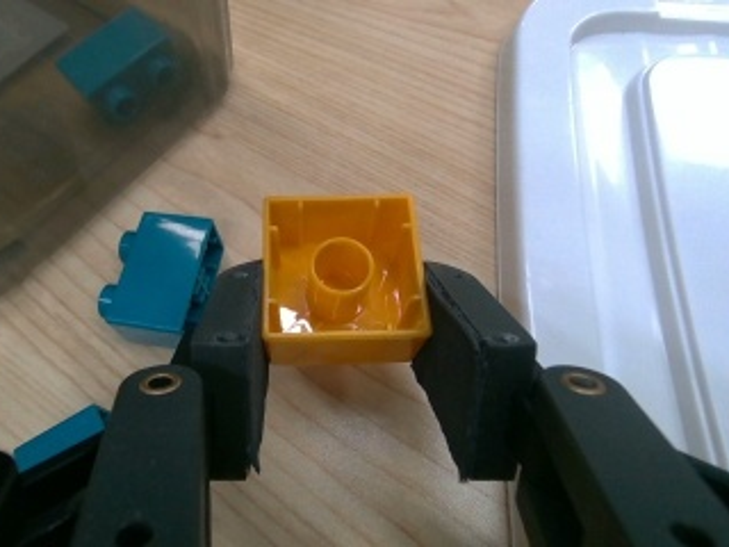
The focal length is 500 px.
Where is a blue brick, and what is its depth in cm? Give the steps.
Location: (160, 276)
Endpoints: (139, 328), (186, 214)
Apparent size = √((186 − 139)² + (328 − 214)²) = 123 px
Physical size ≈ 3.1 cm
Distance = focal length × physical size ÷ apparent size = 500 × 3.1 ÷ 123 = 12.6 cm
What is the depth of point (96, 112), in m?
0.12
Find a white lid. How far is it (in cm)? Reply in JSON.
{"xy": [641, 215], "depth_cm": 12.9}
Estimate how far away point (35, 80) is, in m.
0.10
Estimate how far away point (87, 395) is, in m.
0.12
